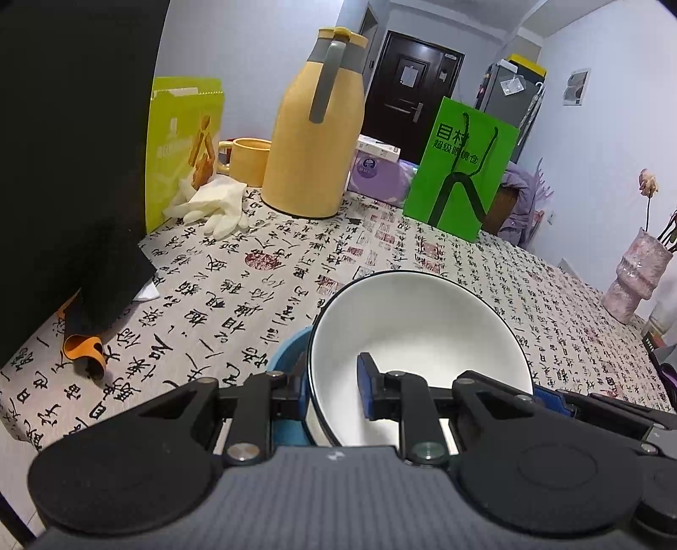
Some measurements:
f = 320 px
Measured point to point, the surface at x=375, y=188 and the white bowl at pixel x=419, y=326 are 56 cm apart.
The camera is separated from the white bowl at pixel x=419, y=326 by 17 cm.
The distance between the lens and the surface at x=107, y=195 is 25 cm.
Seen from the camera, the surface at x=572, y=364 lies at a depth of 38 cm.
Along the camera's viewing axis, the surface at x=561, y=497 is 4 cm out.
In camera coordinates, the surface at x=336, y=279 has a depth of 39 cm.
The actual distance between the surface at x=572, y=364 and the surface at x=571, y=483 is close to 47 cm.
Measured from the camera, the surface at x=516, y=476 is 5 cm away.
